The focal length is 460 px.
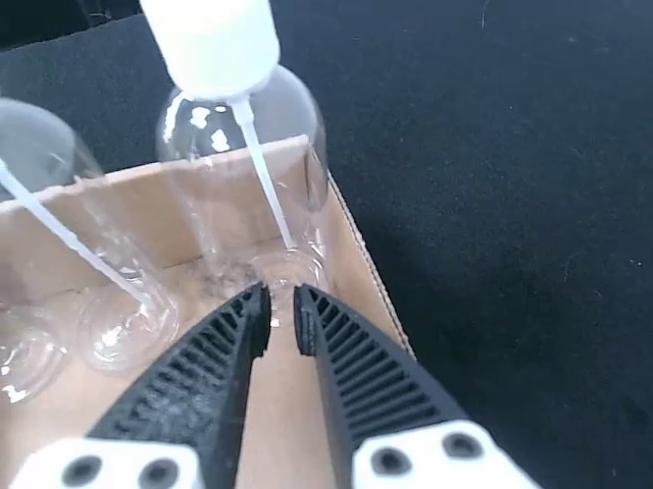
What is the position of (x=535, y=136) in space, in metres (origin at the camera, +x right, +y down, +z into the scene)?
(0.099, -0.048, 0.214)

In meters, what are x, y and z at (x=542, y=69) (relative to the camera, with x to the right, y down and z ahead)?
(0.113, -0.086, 0.237)

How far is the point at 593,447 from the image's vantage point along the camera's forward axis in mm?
142

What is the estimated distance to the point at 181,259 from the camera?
181 millimetres

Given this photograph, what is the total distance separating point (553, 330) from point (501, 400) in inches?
1.30

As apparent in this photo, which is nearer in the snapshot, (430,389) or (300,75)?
(430,389)

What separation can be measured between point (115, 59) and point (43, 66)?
0.131 ft

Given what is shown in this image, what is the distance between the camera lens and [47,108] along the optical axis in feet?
0.784

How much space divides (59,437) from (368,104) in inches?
7.43

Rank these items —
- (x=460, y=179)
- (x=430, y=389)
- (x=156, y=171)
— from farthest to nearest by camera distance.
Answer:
1. (x=460, y=179)
2. (x=156, y=171)
3. (x=430, y=389)

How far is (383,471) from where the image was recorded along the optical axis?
0.075 m

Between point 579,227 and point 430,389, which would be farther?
point 579,227

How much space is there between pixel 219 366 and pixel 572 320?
13.0cm

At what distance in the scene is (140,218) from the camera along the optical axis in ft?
0.527

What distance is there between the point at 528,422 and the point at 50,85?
0.272m

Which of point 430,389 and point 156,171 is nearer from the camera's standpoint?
point 430,389

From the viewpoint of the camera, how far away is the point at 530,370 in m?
0.157

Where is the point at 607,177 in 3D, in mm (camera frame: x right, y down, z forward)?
(123, -26, 199)

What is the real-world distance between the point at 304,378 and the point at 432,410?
7.6 cm

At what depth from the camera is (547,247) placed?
182 millimetres

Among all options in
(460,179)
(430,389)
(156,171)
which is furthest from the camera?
(460,179)

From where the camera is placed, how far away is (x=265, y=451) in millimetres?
145

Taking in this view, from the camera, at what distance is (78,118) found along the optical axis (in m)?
0.236
